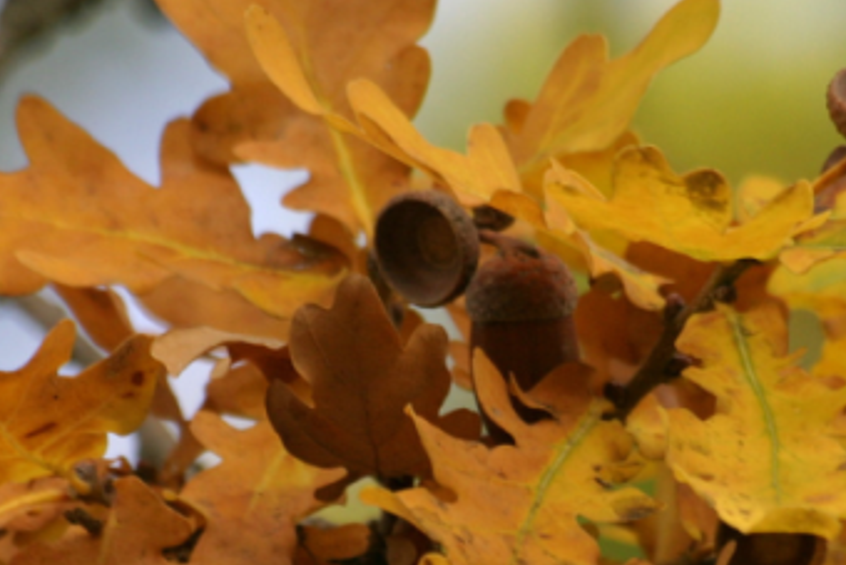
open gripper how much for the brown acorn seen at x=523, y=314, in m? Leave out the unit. 0.013
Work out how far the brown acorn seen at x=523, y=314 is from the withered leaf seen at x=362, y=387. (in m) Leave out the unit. 0.027
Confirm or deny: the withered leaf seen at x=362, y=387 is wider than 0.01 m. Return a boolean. True
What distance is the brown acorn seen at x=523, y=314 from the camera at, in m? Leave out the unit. 0.288
